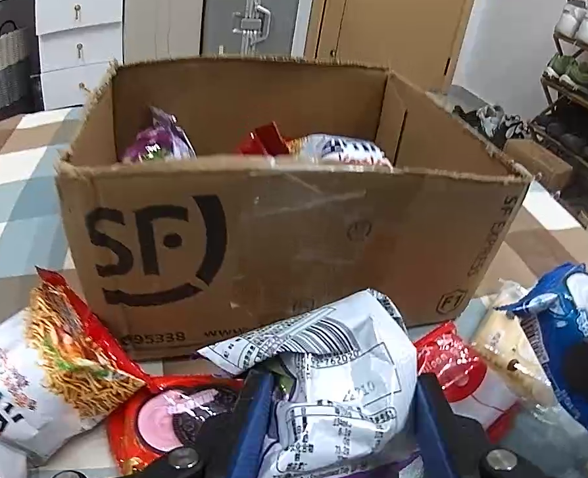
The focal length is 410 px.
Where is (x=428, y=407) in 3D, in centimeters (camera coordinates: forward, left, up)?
(9.1, -3.3, -4.2)

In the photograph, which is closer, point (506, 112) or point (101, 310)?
point (101, 310)

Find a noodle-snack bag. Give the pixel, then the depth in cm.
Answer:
[37,379], 13.1 cm

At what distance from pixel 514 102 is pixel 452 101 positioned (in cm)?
49.6

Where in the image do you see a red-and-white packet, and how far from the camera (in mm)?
[458,384], 162 mm

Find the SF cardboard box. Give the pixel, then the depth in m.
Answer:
(287, 254), 0.170 m

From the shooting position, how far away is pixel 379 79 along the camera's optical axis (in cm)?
29.9

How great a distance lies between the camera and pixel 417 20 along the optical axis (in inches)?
93.07

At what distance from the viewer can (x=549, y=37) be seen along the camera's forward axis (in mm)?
1804

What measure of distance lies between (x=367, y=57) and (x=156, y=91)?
2.54 metres

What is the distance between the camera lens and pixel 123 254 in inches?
5.97

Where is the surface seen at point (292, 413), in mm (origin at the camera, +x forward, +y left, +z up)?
(96, 1, -44)

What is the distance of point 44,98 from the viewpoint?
1.46m

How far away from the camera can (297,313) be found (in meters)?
0.20

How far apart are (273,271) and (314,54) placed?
8.207 feet

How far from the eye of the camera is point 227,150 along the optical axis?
298 mm

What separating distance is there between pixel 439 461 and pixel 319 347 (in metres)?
0.05

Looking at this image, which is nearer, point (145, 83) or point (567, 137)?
point (145, 83)

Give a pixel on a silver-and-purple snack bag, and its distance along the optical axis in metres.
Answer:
(333, 391), 0.101 metres

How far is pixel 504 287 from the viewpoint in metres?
0.25

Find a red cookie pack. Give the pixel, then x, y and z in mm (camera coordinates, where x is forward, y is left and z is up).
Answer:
[170, 414], at (149, 53, -70)

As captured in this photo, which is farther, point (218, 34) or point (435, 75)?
point (435, 75)
